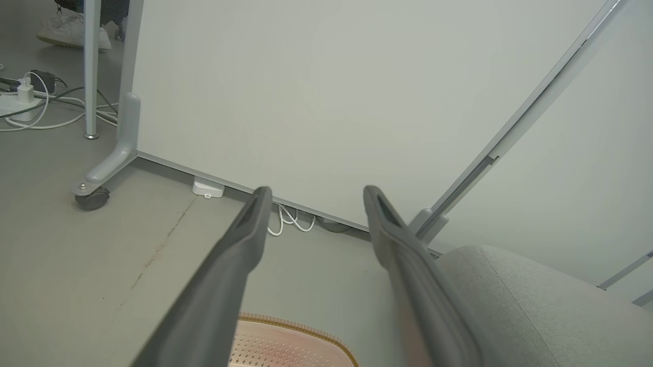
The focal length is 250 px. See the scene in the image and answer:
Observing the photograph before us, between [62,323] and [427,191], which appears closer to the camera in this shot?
[62,323]

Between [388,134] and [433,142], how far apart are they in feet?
0.467

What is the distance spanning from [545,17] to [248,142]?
0.811 metres

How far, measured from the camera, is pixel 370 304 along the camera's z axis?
28.88 inches

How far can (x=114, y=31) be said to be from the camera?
4.671 feet

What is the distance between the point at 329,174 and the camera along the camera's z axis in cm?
77.6

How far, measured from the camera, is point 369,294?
2.510ft

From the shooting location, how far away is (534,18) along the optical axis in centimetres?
56.4

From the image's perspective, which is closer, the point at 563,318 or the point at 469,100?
the point at 563,318

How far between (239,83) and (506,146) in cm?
79.4

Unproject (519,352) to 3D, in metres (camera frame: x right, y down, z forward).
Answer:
(0.335, 0.307, 0.409)

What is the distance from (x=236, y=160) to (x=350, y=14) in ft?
1.596

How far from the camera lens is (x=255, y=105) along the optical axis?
650 mm

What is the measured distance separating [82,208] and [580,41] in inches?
51.50

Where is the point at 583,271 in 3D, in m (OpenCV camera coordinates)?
(1.223, 0.457, 1.114)

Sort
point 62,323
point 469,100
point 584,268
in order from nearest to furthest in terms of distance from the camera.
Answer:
point 62,323 < point 469,100 < point 584,268

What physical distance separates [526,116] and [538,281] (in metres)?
0.458

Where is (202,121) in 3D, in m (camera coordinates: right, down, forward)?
(-0.334, -0.148, 0.665)

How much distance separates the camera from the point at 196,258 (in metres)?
0.611

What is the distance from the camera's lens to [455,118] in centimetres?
69.5

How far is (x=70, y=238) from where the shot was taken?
51.2 cm

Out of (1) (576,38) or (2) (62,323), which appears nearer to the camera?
(2) (62,323)

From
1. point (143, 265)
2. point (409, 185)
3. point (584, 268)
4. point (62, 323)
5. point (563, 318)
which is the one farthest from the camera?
point (584, 268)
